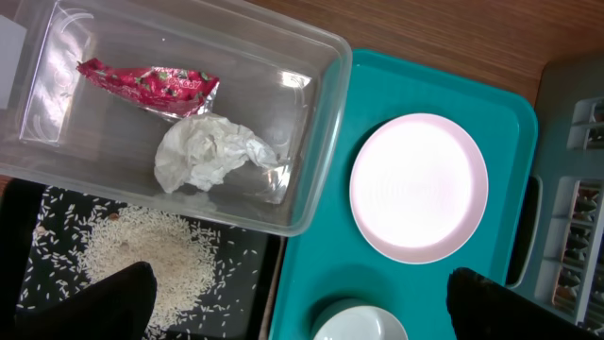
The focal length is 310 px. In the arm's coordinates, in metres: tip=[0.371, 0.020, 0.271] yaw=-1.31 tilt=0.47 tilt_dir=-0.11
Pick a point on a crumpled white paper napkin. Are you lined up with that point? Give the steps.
Crumpled white paper napkin: at (209, 150)
Going straight down, the gripper lands at: (260, 194)
Offset right in the picture: about -0.056 m
Offset up in the picture: about 0.051 m
Picture right, in the arm's axes = (cos(yaw), sin(yaw)) = (cos(-1.31), sin(-1.31)) = (0.258, -0.966)
Picture up, in the arm's axes = (-sin(yaw), cos(yaw)) = (0.966, 0.258)
Move = offset right * picture right + offset up * picture up = -0.056 * (0.258, -0.966) + 0.051 * (0.966, 0.258) = (0.035, 0.067) m
New position = tip + move = (0.371, 0.020) + (0.035, 0.067) = (0.406, 0.087) m
Distance to move = sqrt(0.035^2 + 0.067^2) = 0.076 m
Lined up (within 0.02 m)? 0.076 >= 0.02, so no
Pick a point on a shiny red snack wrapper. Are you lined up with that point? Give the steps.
Shiny red snack wrapper: at (145, 84)
Going straight down, the gripper lands at: (260, 194)
Offset right in the picture: about -0.119 m
Offset up in the picture: about 0.118 m
Picture right, in the arm's axes = (cos(yaw), sin(yaw)) = (cos(-1.31), sin(-1.31)) = (0.258, -0.966)
Picture up, in the arm's axes = (-sin(yaw), cos(yaw)) = (0.966, 0.258)
Move = offset right * picture right + offset up * picture up = -0.119 * (0.258, -0.966) + 0.118 * (0.966, 0.258) = (0.083, 0.145) m
New position = tip + move = (0.371, 0.020) + (0.083, 0.145) = (0.454, 0.165) m
Distance to move = sqrt(0.083^2 + 0.145^2) = 0.167 m
Lined up (within 0.02 m)? 0.167 >= 0.02, so no
